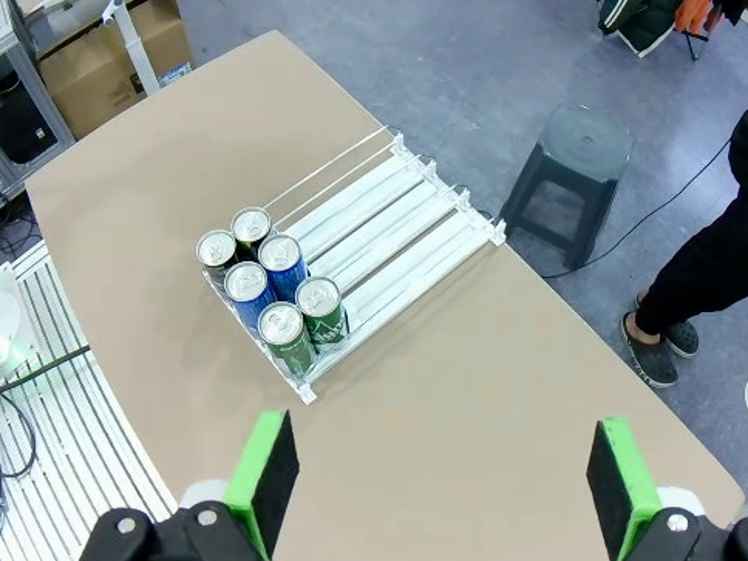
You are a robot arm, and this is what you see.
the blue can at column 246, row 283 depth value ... 622 mm
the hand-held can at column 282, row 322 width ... 44 mm
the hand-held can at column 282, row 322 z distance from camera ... 603 mm
